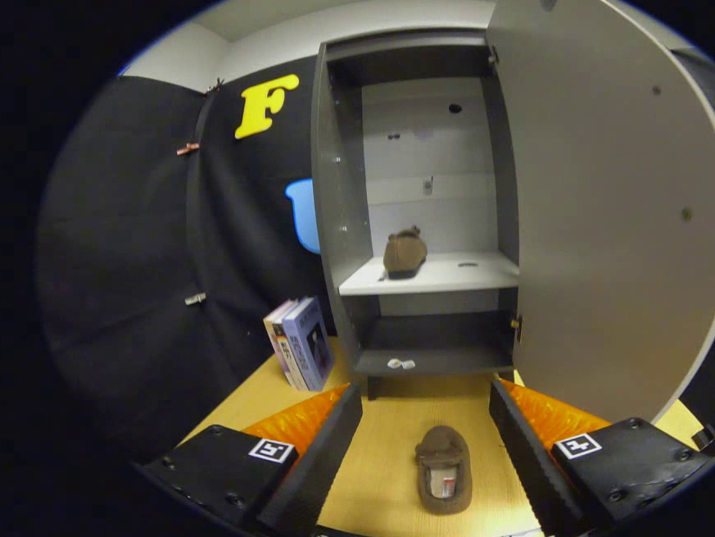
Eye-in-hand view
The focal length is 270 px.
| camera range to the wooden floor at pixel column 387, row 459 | 40.4 cm |
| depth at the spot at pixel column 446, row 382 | 60.7 cm |
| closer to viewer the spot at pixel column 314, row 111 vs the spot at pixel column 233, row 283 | The spot at pixel column 314, row 111 |
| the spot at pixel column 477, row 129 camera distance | 58.1 cm |
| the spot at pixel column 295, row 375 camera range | 64.8 cm |
